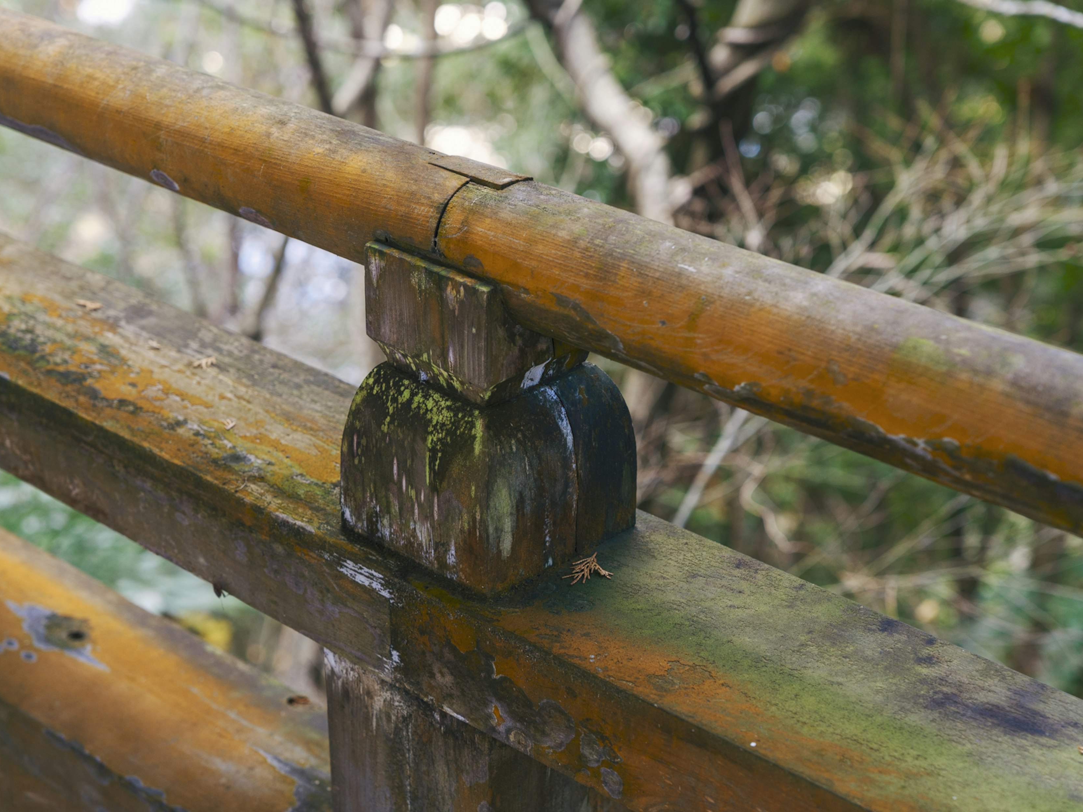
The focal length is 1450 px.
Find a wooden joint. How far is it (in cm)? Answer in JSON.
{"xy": [479, 433], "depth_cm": 68.5}
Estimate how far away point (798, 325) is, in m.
0.582
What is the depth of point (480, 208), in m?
0.664
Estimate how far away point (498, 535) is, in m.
0.696
